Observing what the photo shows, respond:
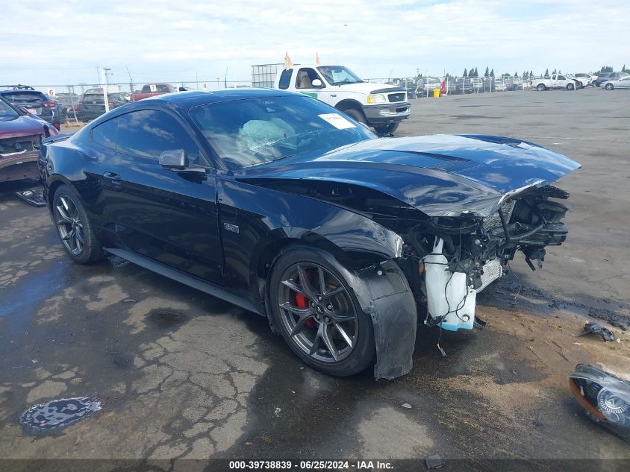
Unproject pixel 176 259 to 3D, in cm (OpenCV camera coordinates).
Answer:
(-111, 19, 401)

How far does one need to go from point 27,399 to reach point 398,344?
7.46 ft

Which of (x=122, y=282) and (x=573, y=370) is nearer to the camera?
(x=573, y=370)

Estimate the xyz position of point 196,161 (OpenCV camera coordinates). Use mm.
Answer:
(-860, -543, 3654)

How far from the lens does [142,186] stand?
4062mm

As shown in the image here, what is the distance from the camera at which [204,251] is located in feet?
12.1

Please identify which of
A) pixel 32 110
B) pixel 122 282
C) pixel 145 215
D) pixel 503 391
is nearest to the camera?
pixel 503 391

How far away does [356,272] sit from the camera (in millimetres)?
2867

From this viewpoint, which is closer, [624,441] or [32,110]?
[624,441]

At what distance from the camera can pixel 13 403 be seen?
119 inches

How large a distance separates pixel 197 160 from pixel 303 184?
3.31ft

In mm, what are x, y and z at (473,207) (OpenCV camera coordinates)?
(854, -153, 2706)

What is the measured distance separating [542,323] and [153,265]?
3160 millimetres

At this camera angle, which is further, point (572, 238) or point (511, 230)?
point (572, 238)

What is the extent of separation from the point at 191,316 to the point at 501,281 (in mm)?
2700

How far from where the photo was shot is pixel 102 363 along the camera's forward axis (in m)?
3.44

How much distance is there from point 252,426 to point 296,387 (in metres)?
0.41

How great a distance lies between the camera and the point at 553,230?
11.6ft

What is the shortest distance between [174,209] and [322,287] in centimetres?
143

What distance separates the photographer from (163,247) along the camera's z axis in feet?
13.4

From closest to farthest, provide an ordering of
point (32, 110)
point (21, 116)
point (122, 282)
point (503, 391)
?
point (503, 391) → point (122, 282) → point (21, 116) → point (32, 110)

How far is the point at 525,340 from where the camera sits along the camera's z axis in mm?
3489

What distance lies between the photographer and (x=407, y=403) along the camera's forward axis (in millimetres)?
2871
